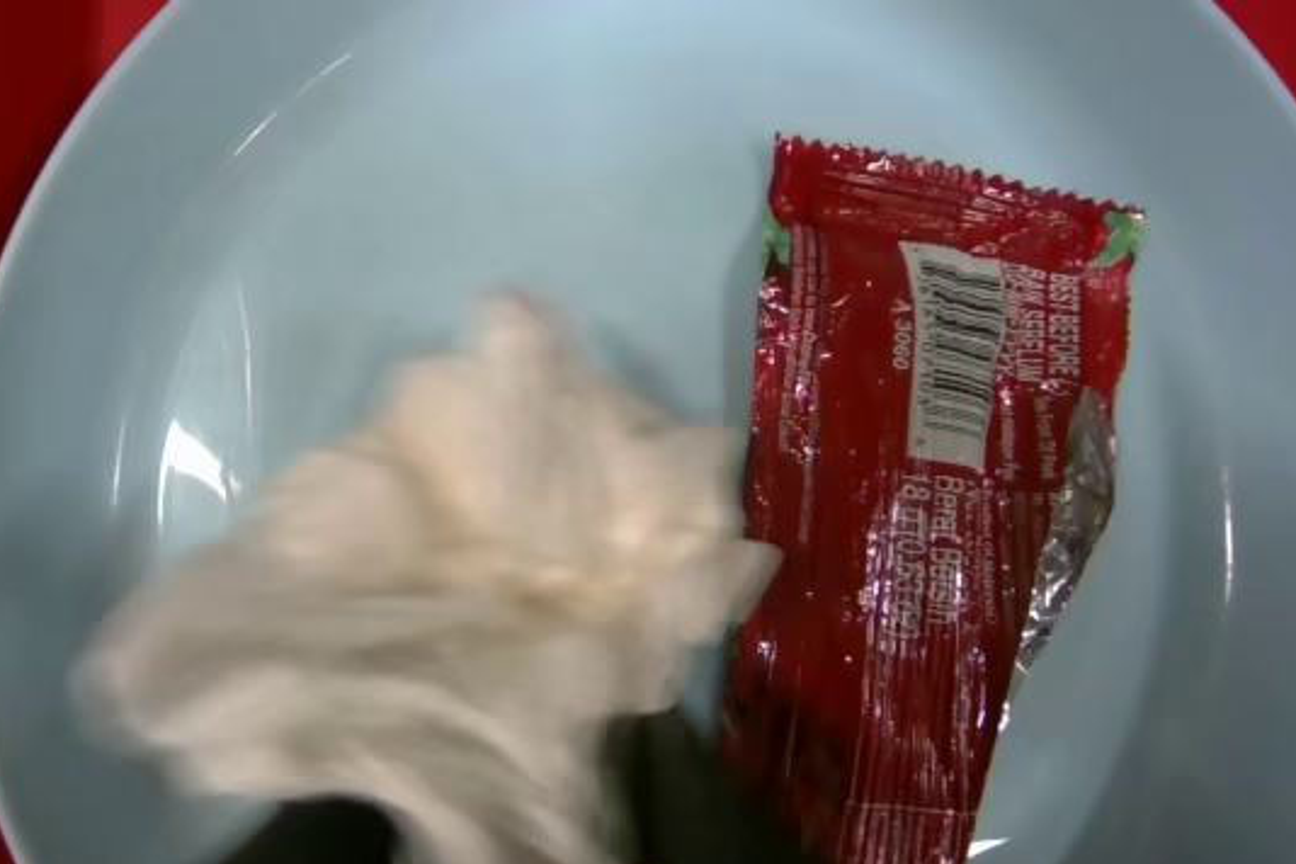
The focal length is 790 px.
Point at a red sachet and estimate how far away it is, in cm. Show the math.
Position in the image: (942, 328)
Edges: (746, 496), (1093, 538)
Size in pixels = sqrt((1093 - 746)^2 + (538 - 496)^2) = 350 px
Physical size: about 4.9 cm
Distance from the camera = focal length * physical size / size in pixels = 790 * 4.9 / 350 = 11.1 cm
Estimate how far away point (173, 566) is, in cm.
11.2
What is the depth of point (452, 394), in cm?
10.2
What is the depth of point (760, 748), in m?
0.11
